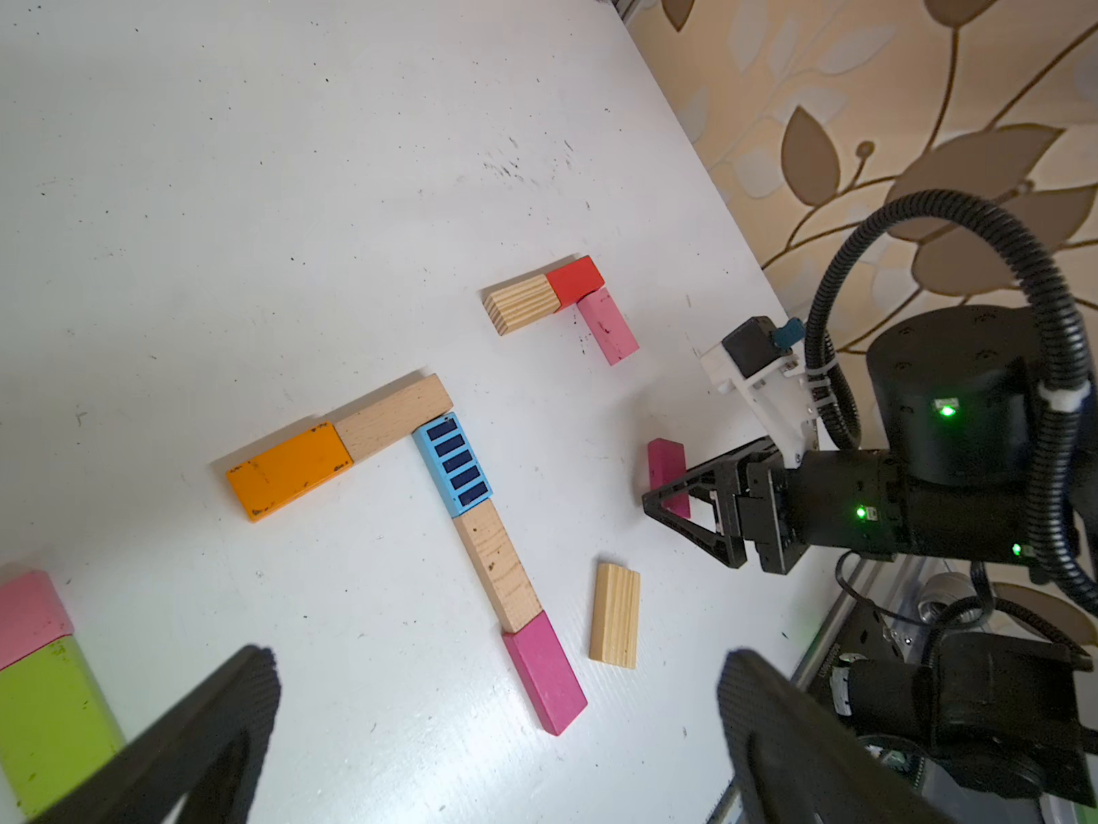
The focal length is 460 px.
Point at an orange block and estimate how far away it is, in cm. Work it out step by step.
Pixel: (289, 471)
Opposite edges: (276, 445), (303, 493)
Size in pixels = sqrt((303 - 276)**2 + (493 - 445)**2) = 55 px
Actual size ~ 2.8 cm
Distance = focal length * actual size / size in pixels = 460 * 2.8 / 55 = 23.4 cm
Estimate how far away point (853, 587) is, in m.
0.467
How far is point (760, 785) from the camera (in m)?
0.082
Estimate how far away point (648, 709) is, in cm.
31.9
